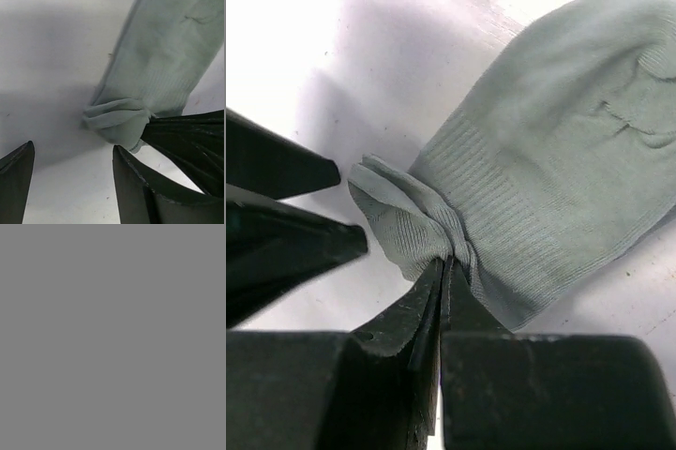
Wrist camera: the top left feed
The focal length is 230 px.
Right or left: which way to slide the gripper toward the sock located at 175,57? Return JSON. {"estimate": "right"}
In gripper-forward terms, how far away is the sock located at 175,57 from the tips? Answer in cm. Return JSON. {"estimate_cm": 6.6}
